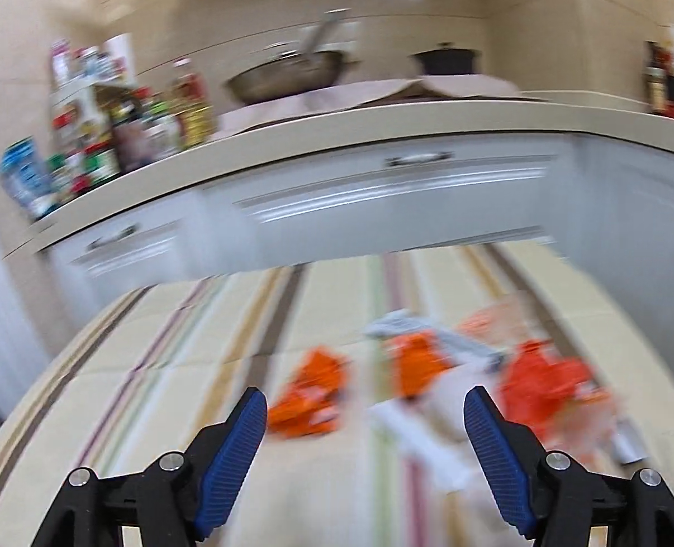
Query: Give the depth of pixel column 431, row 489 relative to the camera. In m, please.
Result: ~0.173 meters
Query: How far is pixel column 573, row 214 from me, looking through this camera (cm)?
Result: ~68.0 centimeters
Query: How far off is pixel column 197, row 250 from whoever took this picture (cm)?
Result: ~61.3 centimeters
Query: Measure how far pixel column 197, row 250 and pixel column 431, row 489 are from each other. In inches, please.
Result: ~22.5 inches
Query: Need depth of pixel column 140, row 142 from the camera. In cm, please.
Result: ~60.7 centimeters
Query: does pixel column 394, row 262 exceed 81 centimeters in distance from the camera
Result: no
